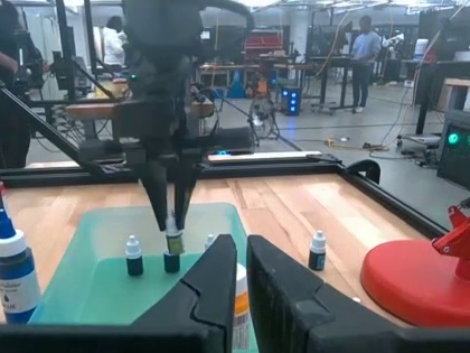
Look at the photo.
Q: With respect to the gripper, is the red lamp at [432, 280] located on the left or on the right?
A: right
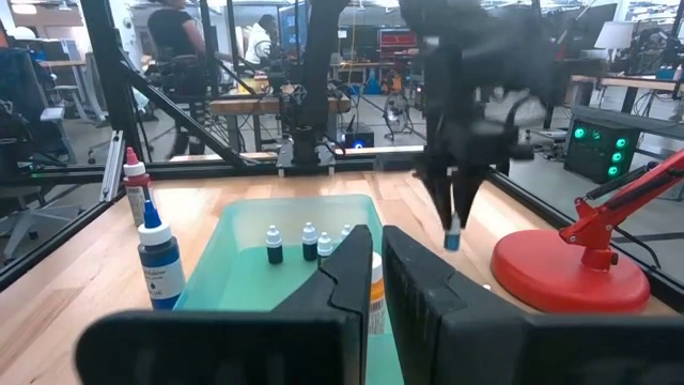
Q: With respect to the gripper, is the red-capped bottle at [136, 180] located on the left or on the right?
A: left
